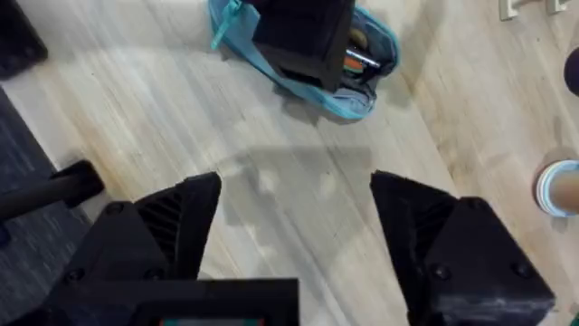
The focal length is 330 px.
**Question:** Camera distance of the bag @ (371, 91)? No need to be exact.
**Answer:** 404 millimetres.

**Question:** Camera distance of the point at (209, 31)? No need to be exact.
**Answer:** 418 millimetres.

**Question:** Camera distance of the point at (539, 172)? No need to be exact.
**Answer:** 473 millimetres.

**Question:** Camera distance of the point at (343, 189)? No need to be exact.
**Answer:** 452 millimetres.

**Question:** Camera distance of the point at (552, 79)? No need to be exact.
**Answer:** 461 millimetres.

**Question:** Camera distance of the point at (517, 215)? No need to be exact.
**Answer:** 477 millimetres.

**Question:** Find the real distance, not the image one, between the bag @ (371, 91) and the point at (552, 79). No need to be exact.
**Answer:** 274 millimetres.

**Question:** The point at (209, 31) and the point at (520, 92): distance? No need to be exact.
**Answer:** 430 millimetres.

